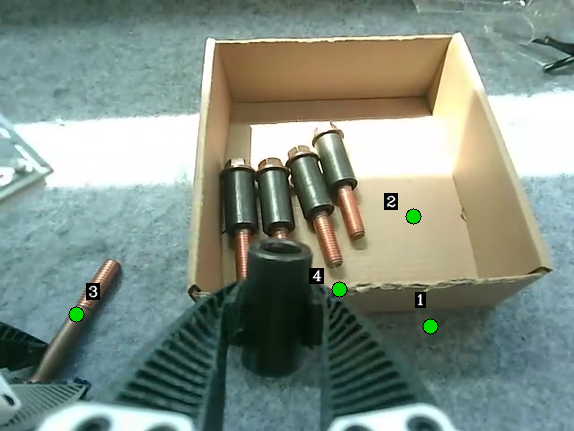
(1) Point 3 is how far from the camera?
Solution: 196 millimeters
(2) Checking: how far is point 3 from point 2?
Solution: 185 millimeters
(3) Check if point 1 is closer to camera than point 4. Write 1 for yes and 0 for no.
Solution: 0
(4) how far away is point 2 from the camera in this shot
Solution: 237 millimeters
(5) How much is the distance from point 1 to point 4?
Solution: 69 millimeters
